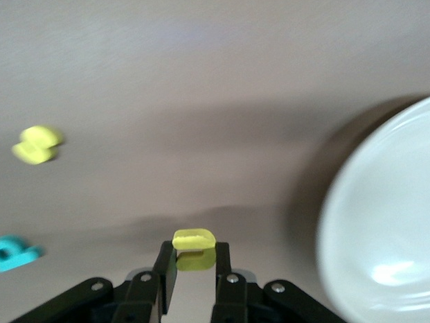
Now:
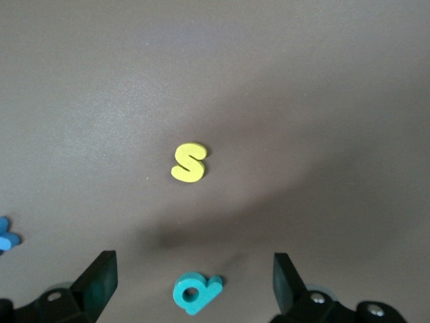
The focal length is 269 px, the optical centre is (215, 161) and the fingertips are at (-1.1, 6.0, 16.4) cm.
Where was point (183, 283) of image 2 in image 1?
out of view
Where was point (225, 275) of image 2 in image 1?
[46, 249]
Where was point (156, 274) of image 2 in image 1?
out of view
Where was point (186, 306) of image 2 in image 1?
out of view
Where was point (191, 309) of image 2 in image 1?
[0, 267]
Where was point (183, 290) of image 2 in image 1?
out of view
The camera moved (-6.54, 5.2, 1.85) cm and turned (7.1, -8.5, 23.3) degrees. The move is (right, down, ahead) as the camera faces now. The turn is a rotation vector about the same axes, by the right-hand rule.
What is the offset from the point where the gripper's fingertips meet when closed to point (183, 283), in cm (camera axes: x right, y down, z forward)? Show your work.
Same point in image 1: out of view, so can't triangulate
Depth by eye ≈ 17.9 cm
Right of the camera = (x - centre x) × depth / focal length = (183 - 215) × 17.9 / 269 = -2.1 cm
Down from the camera = (y - centre y) × depth / focal length = (283 - 161) × 17.9 / 269 = 8.1 cm
From the fingertips = (right, down, depth) - fingertips = (-2.1, 8.1, 17.9) - (-1.1, 6.0, 16.4) = (-1.0, 2.1, 1.5) cm
Would the fingertips close on that exact spot? no
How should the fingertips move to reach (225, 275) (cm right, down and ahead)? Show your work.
Same point in image 1: (46, 249)
Lens distortion: small
Without the rotation = (46, 249) rotated by (-7.1, 8.5, -23.3) degrees = (141, 332)
Disparity in x = 141 - 225 = -84 px
Pixels from centre = 141 - 215 = -74 px
Depth = (focal length × move right - pixels from centre × move ahead) / disparity = (269 × (-6.54) - (-74) × 1.85) / (-84) = (-1759.26 - (-136.9)) / (-84) = -1622.36 / (-84) = 19.3 cm
Right of the camera = (x - centre x) × depth / focal length = (225 - 215) × 19.3 / 269 = 0.7 cm
Down from the camera = (y - centre y) × depth / focal length = (275 - 161) × 19.3 / 269 = 8.2 cm
From the fingertips = (right, down, depth) - fingertips = (0.7, 8.2, 19.3) - (-1.1, 6.0, 16.4) = (1.8, 2.2, 2.9) cm
Would the fingertips close on that exact spot? no
